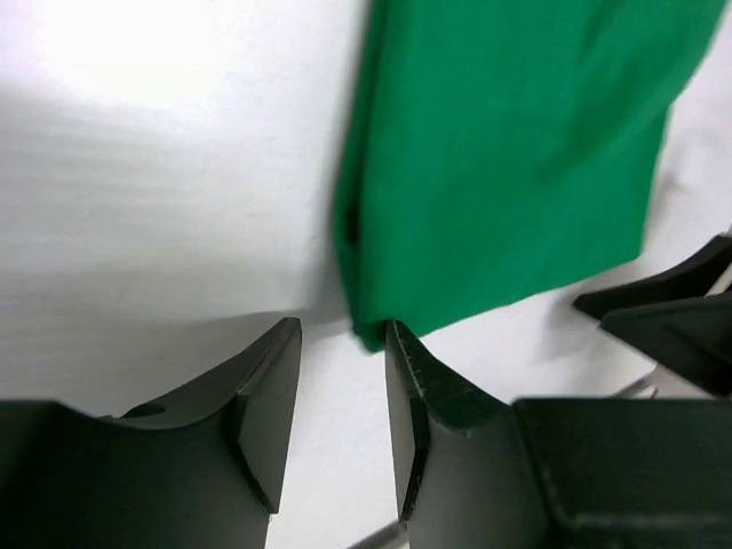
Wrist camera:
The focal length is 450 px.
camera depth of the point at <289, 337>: 13.1 cm.
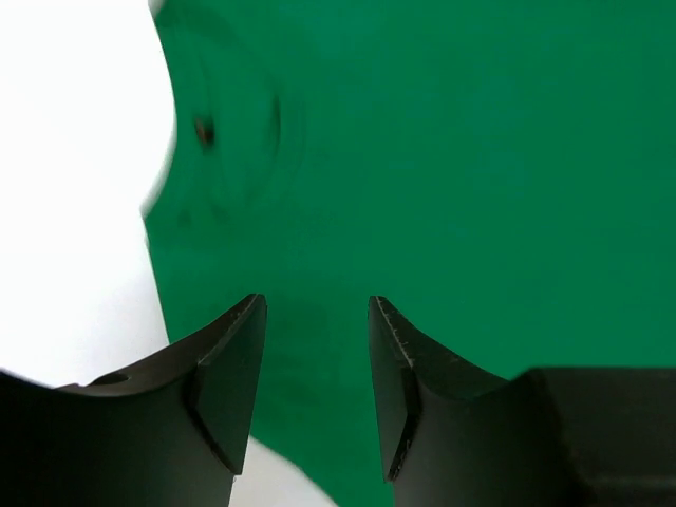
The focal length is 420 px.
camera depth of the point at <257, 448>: 32.9 cm.
